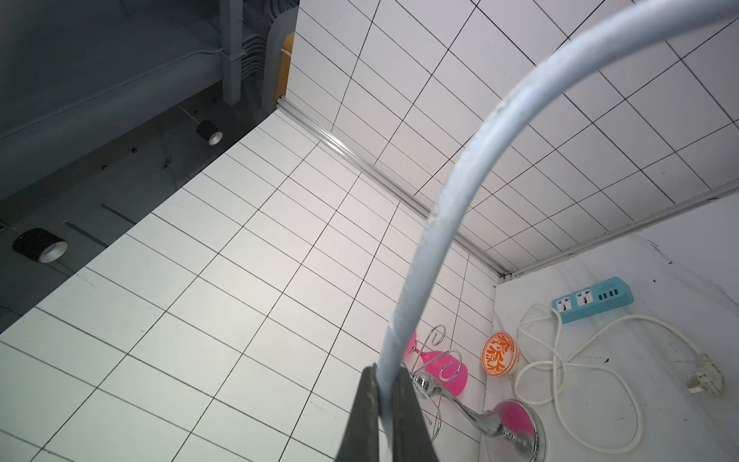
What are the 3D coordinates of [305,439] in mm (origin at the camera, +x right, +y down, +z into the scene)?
(-150, 379, 507)

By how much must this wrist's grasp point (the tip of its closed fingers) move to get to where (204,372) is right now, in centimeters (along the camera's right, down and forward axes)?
(-32.8, 19.1, 38.2)

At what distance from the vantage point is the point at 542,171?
2.116 feet

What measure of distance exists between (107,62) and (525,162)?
222.4 cm

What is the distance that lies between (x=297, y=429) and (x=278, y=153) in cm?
60.6

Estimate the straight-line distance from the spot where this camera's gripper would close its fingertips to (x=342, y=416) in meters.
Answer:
0.557

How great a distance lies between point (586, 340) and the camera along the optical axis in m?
0.562

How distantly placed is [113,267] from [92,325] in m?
0.095

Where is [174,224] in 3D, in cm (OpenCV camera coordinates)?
(-43.3, -1.5, 54.0)

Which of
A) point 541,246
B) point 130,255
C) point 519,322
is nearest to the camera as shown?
point 130,255

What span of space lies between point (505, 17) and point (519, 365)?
722 mm

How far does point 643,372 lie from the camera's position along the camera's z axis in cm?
45.7

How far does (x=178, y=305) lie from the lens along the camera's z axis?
49.6 centimetres

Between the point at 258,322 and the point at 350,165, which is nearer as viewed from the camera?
the point at 258,322

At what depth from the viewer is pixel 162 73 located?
1.604m

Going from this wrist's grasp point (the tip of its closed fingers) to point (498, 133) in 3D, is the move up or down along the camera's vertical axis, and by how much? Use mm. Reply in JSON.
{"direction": "up", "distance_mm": 74}

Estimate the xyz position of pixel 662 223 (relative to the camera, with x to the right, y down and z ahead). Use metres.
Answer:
(0.603, -0.017, 0.560)

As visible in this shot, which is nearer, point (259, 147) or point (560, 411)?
point (560, 411)

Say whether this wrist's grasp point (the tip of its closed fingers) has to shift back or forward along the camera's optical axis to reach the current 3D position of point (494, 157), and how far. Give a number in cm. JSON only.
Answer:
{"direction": "back", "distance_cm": 2.9}

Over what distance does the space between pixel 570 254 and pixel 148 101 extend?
89.71 inches

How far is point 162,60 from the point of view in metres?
1.624

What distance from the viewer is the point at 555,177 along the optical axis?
64.5cm

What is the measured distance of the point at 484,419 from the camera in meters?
0.551

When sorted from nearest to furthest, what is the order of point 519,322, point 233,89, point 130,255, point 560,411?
point 130,255 < point 560,411 < point 519,322 < point 233,89

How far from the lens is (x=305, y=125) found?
0.763m

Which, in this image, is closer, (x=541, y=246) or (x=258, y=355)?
(x=258, y=355)

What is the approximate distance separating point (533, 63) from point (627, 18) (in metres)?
0.570
